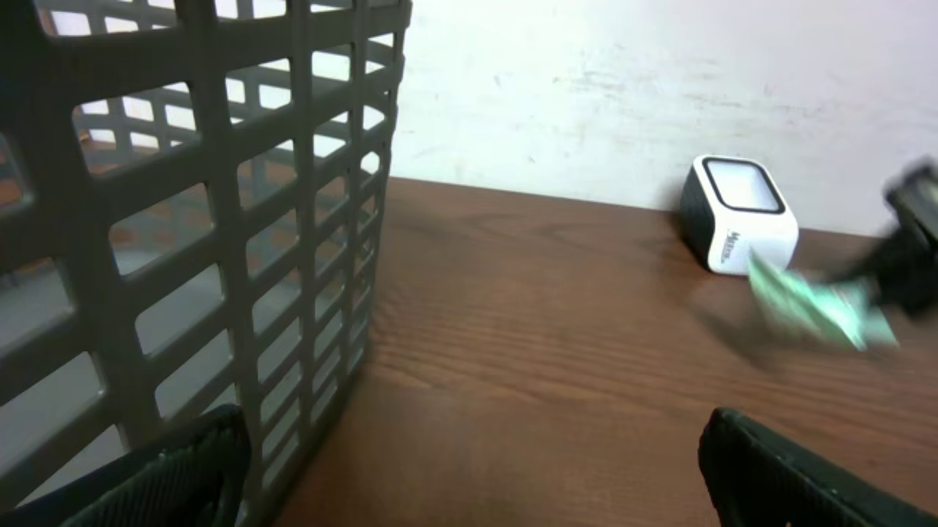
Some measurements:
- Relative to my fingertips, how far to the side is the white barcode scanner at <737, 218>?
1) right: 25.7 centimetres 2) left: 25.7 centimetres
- 1
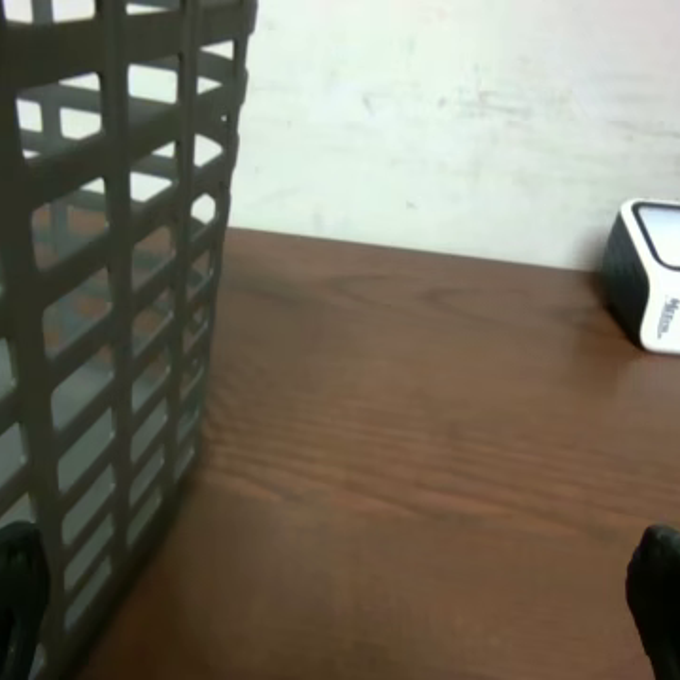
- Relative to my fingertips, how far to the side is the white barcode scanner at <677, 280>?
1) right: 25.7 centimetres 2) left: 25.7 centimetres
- 1
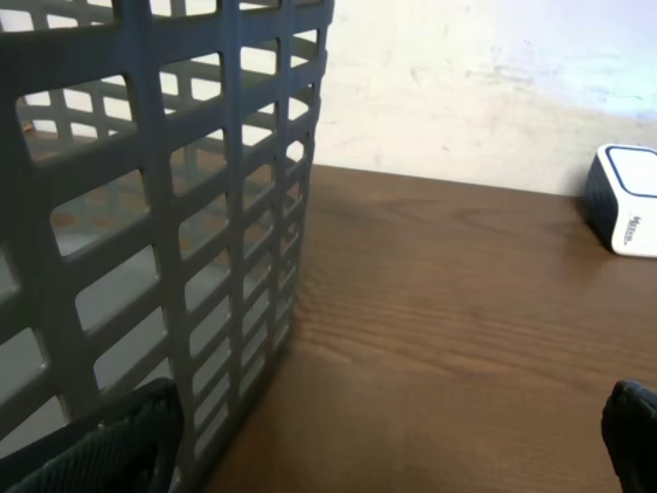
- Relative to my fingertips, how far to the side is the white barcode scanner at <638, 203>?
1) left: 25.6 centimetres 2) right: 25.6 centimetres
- 2
